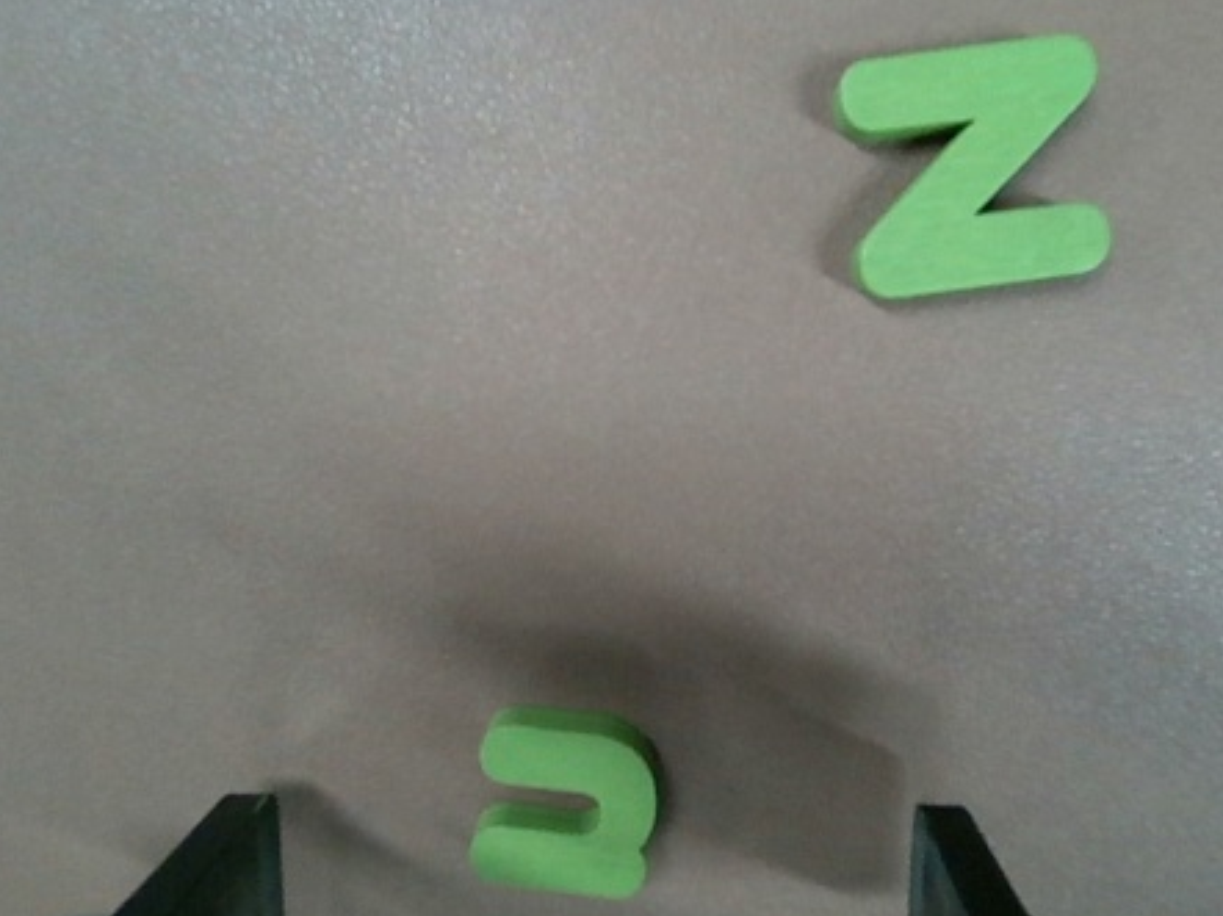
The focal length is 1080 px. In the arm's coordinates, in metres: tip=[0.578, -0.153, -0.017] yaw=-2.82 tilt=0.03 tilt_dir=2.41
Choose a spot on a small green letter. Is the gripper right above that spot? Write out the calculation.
Small green letter: pixel (623, 801)
Spot straight below the gripper: (597, 854)
Error right in the image: about 0.004 m
Error up in the image: about 0.015 m
Image right, in the arm's axes = (cos(yaw), sin(yaw)) = (cos(-2.82), sin(-2.82)) = (-0.949, -0.316)
Image up, in the arm's axes = (-sin(yaw), cos(yaw)) = (0.316, -0.949)
Move = error right * image right + error up * image up = 0.004 * (-0.949, -0.316) + 0.015 * (0.316, -0.949) = (0.001, -0.015) m
New position = tip + move = (0.578, -0.153) + (0.001, -0.015) = (0.579, -0.168) m
Distance to move = sqrt(0.001^2 + (-0.015)^2) = 0.015 m
Lined up (within 0.02 m)? 0.015 < 0.02, so yes
